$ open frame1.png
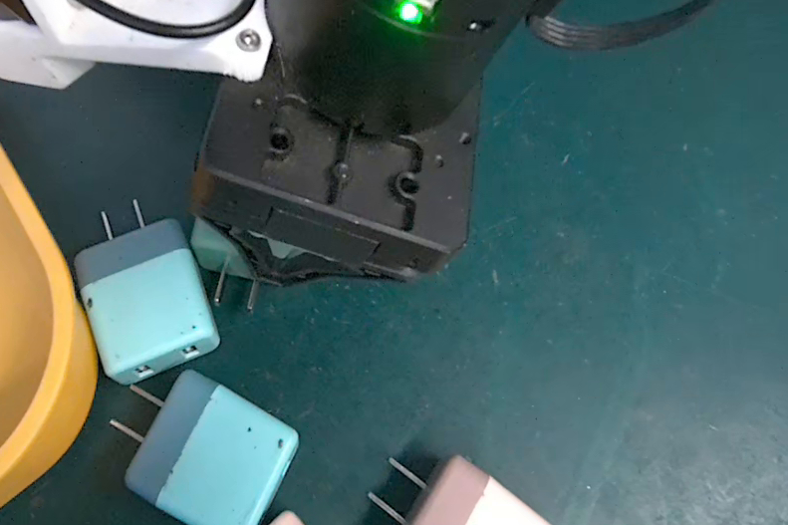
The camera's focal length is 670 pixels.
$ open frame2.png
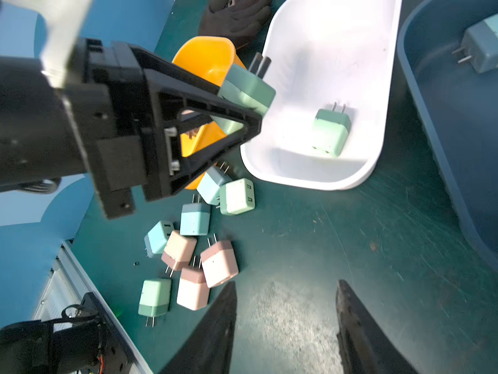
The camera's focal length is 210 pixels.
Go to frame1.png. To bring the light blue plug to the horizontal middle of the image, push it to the right.
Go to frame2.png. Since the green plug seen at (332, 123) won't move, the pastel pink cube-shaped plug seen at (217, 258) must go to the right in the image to meet it.
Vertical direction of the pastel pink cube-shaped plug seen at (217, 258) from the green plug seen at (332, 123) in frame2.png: down
